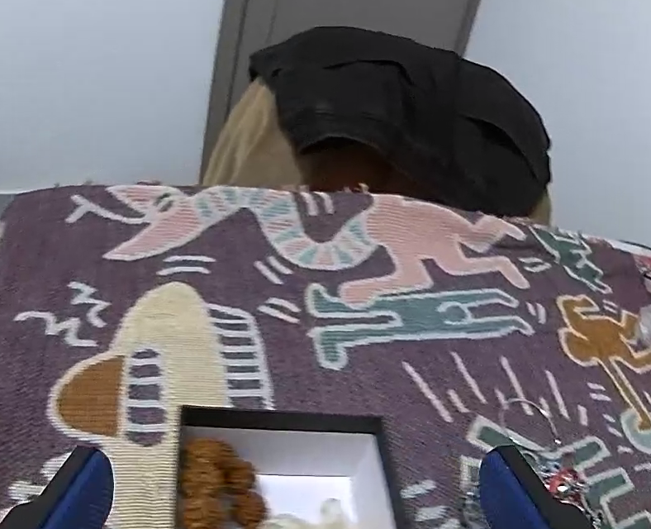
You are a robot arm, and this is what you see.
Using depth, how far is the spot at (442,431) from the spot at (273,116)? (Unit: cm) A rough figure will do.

About 47 centimetres

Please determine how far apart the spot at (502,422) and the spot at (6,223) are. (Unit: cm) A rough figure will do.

About 44 centimetres

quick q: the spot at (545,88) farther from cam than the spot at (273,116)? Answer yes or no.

Yes

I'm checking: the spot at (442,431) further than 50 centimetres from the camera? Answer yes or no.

No

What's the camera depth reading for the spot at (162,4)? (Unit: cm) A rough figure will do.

About 138 centimetres

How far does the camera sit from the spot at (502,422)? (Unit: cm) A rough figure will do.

About 34 centimetres

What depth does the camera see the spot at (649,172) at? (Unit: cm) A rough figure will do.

About 103 centimetres

